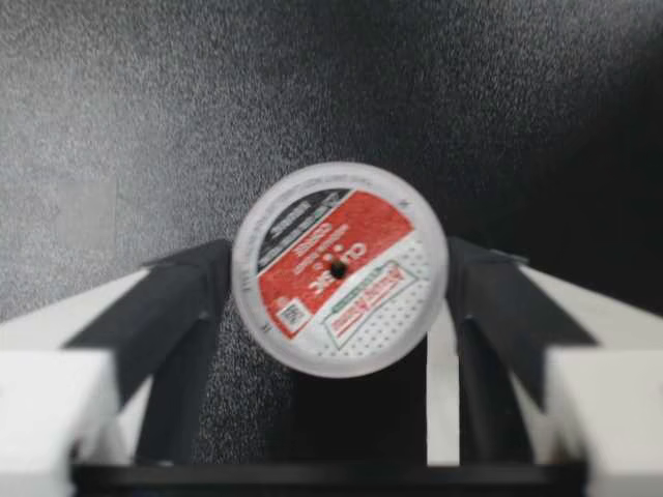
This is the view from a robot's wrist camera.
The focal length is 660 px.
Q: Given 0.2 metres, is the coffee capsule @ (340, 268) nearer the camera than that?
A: Yes
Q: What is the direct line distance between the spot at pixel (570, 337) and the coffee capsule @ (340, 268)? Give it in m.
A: 0.054 metres
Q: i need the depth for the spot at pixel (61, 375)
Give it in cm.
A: 6.6 centimetres
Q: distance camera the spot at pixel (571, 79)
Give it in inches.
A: 7.6 inches
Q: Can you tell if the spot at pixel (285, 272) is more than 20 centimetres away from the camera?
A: No
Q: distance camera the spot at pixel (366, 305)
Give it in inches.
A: 4.7 inches
